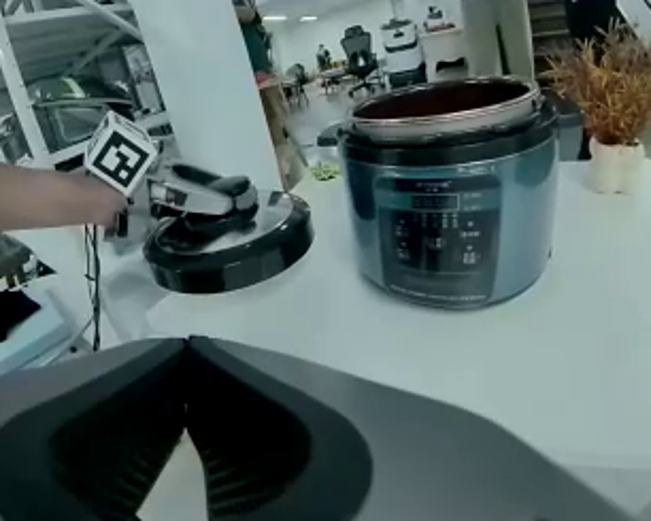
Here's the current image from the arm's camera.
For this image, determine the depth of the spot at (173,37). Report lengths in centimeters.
71.3

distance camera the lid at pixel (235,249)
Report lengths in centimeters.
35.5

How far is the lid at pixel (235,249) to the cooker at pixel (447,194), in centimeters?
22.1

